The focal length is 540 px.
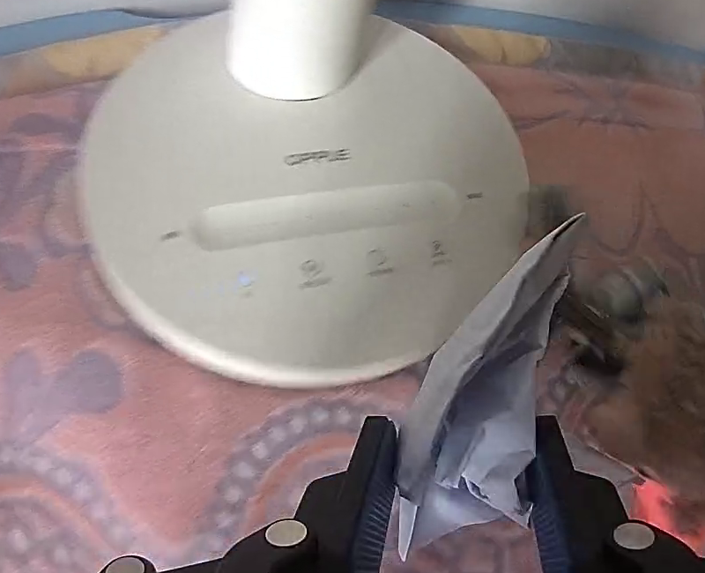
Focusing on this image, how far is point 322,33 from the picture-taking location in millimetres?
162

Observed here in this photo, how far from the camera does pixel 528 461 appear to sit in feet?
0.351

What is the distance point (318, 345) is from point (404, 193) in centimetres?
5.8

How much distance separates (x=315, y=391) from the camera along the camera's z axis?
155 millimetres

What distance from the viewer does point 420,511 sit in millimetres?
118

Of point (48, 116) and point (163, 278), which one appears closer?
point (163, 278)

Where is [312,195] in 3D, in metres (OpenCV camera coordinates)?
(-0.013, -0.028, 0.167)

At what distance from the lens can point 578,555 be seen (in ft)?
0.225

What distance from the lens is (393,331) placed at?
6.02 inches

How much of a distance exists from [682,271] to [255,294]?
0.172 m

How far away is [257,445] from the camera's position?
0.479 feet

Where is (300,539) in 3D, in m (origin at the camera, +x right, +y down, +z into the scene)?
(-0.009, 0.038, 0.077)

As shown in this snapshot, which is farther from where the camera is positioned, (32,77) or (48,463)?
(32,77)

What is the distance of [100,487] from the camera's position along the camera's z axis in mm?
133

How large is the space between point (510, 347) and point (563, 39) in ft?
0.712

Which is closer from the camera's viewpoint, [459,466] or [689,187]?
[459,466]

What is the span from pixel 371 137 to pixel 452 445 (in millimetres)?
110

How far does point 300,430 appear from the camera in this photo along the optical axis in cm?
15.0

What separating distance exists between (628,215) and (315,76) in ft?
0.452

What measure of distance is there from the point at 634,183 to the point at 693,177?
4.5 centimetres

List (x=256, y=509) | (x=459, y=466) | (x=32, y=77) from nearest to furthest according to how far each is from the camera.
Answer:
1. (x=459, y=466)
2. (x=256, y=509)
3. (x=32, y=77)

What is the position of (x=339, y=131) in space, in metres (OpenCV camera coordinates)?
(-0.005, -0.052, 0.179)

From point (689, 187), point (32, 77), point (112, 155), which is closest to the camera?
point (112, 155)
